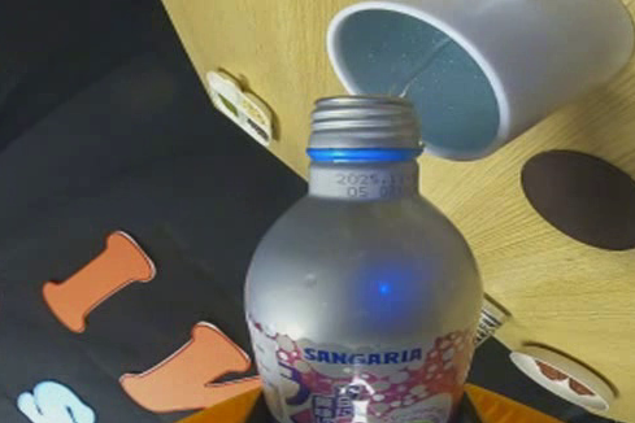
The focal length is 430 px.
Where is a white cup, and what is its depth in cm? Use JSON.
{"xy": [501, 55], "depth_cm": 9.0}
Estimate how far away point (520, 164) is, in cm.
23.1
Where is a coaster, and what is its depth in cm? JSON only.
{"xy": [587, 199], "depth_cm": 20.5}
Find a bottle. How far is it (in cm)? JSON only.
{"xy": [362, 319], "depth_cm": 9.3}
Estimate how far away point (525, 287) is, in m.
0.355
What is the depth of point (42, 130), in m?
0.674
